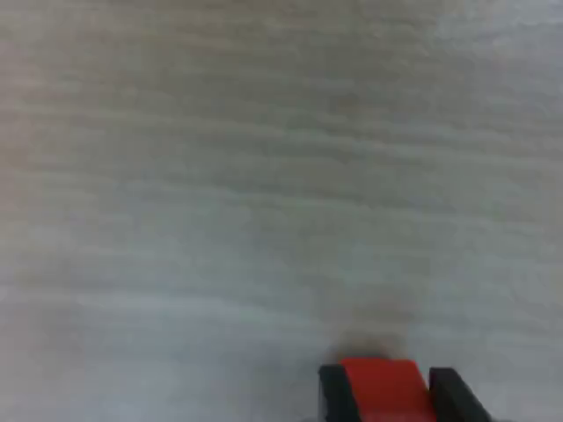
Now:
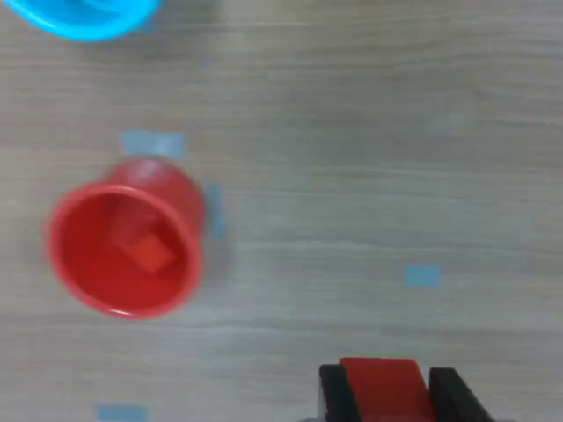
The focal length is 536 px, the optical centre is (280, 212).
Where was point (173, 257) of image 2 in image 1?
out of view
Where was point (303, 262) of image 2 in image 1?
[123, 345]
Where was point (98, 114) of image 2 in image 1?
out of view
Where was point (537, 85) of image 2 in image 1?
out of view
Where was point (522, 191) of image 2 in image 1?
out of view
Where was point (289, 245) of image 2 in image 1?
[90, 305]
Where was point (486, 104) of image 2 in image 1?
out of view
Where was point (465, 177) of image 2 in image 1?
[505, 165]
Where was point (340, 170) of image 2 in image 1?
[207, 127]
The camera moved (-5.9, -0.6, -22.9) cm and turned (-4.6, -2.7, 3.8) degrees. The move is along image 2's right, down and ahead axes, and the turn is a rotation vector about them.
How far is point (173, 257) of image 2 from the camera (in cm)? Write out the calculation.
Match in image 1: out of view, so can't triangulate
Depth by eye ≈ 38.9 cm
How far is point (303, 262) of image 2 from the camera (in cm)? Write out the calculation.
Match in image 1: (123, 345)
Lens distortion: small
Corrected for the turn = (123, 345) rotated by (4.6, 2.7, -3.8) degrees = (160, 308)
Parallax in x = 160 − 303 = -143 px
Pixels from centre = 160 − 280 = -120 px
Depth = (focal length × move right − pixels from centre × move ahead) ÷ parallax = (536 × (-5.9) − (-120) × (-22.9)) ÷ (-143) = (-3162.4 − 2748) ÷ (-143) = -5910.4 ÷ (-143) = 41.3 cm
